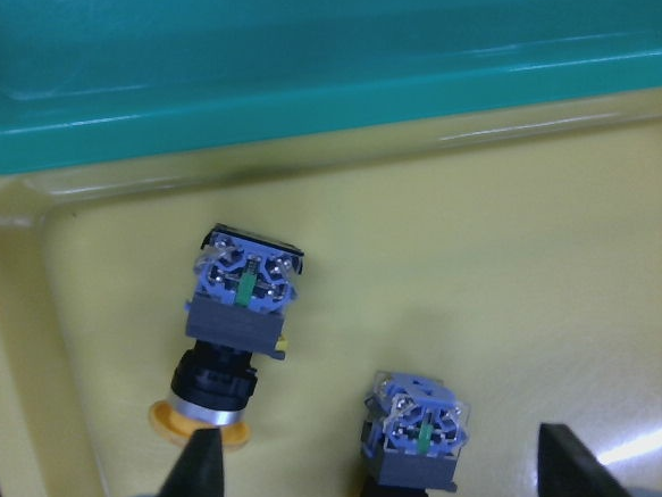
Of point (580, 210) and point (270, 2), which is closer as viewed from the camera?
point (270, 2)

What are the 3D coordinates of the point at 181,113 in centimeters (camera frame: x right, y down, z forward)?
(-5.0, -4.5, 17.5)

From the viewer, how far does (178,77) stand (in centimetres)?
19.9

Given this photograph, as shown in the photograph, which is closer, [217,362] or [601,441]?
[217,362]

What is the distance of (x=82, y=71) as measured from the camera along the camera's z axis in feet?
0.633

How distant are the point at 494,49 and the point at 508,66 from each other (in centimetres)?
3.1

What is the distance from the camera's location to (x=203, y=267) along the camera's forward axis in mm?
183

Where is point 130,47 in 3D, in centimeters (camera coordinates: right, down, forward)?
(-7.4, -7.4, 19.4)

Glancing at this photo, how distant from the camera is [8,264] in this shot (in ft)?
0.593

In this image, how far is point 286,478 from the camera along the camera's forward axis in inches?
9.29

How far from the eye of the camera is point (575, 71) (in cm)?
19.2

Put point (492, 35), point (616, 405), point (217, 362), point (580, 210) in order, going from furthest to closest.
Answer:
1. point (616, 405)
2. point (580, 210)
3. point (492, 35)
4. point (217, 362)

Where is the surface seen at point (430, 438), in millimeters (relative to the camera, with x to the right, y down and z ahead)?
(36, 69, 191)

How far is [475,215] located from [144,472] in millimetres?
179

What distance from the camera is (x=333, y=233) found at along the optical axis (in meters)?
0.219

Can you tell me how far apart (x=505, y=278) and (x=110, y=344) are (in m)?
0.171

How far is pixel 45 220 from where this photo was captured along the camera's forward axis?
188 mm

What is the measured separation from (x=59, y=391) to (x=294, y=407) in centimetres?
9.3

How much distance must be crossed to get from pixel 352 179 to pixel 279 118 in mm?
49

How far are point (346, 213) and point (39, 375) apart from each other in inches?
5.13

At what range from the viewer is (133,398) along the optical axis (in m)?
0.218

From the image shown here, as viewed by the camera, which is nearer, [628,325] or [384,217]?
[384,217]

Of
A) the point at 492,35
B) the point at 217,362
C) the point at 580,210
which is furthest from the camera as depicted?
the point at 580,210
